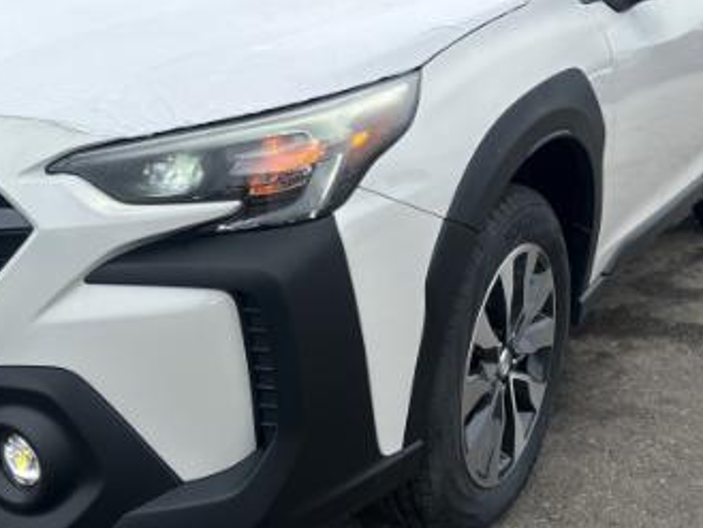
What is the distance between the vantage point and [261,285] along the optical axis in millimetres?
1727

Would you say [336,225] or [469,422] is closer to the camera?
[336,225]

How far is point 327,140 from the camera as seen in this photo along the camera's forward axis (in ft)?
6.07

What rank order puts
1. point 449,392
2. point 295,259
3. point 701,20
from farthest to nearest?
point 701,20 > point 449,392 > point 295,259

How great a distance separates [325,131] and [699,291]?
2875 millimetres

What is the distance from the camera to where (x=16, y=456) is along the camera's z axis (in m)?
1.80

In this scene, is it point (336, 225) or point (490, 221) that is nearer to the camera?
point (336, 225)

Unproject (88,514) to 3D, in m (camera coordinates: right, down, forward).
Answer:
(-0.42, 0.40, 1.76)

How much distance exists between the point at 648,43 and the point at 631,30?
14 cm

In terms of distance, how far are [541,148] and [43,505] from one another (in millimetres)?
1369

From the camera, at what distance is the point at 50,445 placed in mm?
1735

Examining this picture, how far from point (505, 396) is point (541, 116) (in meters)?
0.66

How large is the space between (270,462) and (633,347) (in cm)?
224

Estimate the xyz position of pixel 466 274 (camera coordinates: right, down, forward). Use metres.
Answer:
(0.22, 0.02, 2.14)

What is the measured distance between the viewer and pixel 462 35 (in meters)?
2.21

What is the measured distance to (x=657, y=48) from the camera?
3183mm

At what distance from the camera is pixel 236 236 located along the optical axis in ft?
5.78

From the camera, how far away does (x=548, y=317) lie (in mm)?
2751

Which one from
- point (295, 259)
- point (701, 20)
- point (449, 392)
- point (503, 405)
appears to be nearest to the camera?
point (295, 259)

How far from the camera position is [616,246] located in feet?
10.4

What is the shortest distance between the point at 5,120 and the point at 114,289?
0.36 metres

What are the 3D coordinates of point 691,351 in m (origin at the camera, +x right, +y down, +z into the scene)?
(1.12, 0.29, 3.73)

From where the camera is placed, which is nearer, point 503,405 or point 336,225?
point 336,225
